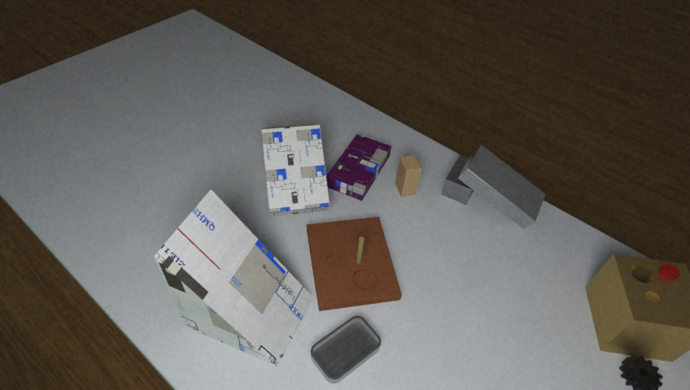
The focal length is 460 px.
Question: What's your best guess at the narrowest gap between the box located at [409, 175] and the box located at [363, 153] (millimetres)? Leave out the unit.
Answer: 31

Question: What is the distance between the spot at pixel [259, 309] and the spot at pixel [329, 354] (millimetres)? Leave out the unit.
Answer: 97

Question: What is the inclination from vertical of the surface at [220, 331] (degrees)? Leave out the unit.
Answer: 0

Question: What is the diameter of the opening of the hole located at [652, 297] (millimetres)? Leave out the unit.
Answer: 15

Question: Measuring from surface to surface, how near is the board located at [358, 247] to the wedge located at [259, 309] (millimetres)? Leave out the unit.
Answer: 4

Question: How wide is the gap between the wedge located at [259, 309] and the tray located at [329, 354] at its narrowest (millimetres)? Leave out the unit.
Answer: 28

